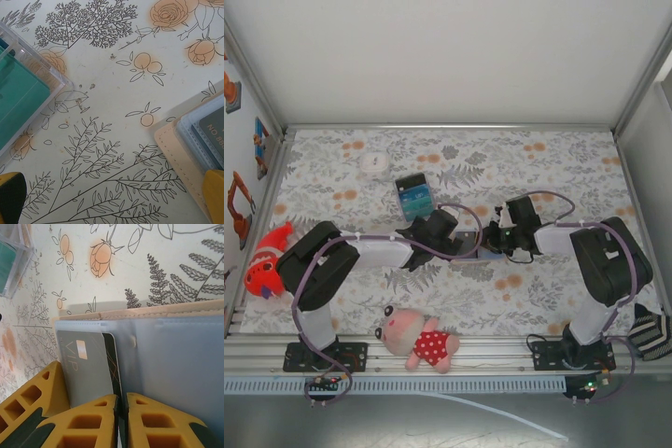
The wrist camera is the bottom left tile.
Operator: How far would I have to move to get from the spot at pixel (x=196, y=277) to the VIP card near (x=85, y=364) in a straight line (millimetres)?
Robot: 79 millimetres
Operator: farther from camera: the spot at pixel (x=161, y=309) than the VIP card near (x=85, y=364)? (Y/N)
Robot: N
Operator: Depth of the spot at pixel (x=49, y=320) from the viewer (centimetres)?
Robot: 16.5 centimetres
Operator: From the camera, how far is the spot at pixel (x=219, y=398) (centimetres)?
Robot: 6.1 centimetres
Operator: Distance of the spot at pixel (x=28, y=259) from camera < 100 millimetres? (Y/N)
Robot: N
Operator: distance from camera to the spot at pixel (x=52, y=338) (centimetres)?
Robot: 16.7 centimetres
